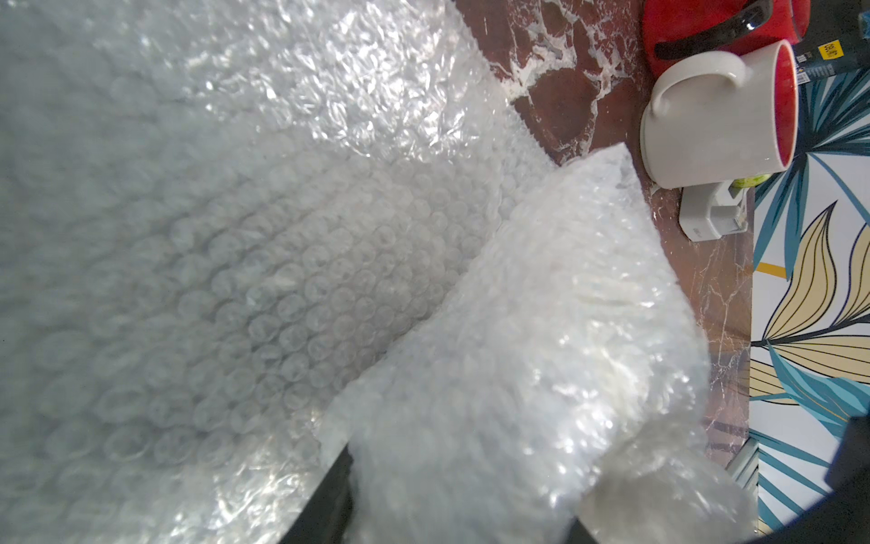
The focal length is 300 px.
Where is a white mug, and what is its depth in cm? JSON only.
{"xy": [720, 114], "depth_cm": 22.0}
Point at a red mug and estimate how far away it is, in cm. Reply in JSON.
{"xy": [687, 27], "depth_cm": 23.2}
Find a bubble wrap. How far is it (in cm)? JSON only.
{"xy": [267, 167], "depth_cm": 10.7}
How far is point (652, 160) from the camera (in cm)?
26.6
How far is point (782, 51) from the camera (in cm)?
21.4
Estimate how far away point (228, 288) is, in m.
0.104
